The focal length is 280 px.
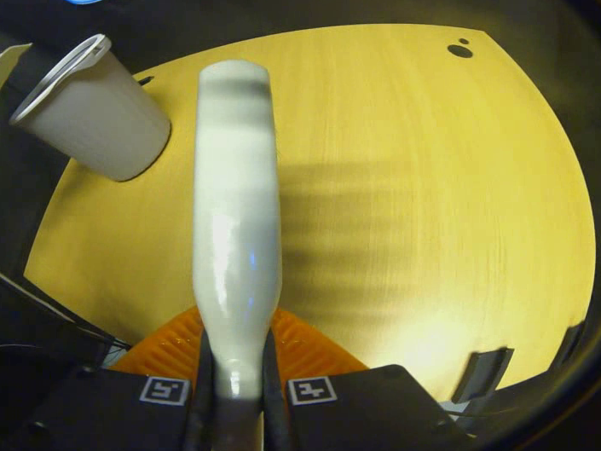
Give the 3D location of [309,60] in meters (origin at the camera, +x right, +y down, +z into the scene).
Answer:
(0.038, -0.353, 0.439)

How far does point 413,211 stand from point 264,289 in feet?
0.791

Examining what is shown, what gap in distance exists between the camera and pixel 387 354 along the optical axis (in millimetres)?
241

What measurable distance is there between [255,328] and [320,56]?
0.537 metres

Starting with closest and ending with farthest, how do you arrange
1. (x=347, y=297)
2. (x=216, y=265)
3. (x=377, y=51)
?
(x=216, y=265)
(x=347, y=297)
(x=377, y=51)

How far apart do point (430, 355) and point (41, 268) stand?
0.728m

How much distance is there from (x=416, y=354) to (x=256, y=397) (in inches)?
8.34

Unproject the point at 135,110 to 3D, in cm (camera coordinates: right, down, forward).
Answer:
(-24.7, -20.4, 33.1)

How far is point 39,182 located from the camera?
540 mm

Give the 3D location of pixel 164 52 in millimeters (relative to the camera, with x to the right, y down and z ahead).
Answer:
(-352, -559, 551)

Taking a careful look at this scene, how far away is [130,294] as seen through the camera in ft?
1.076

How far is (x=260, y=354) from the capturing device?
10.0 centimetres

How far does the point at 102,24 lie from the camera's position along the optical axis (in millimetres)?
390

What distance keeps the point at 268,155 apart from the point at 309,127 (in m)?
0.288

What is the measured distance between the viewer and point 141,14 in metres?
0.399

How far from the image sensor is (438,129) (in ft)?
1.060

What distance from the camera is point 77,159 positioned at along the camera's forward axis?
31.8 cm

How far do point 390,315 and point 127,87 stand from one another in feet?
1.599

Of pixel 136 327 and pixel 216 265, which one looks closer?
pixel 216 265

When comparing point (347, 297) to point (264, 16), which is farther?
point (264, 16)

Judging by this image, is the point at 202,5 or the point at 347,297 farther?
the point at 202,5

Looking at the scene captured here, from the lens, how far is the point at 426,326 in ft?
0.796

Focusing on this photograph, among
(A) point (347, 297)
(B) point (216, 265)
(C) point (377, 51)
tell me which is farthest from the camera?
(C) point (377, 51)
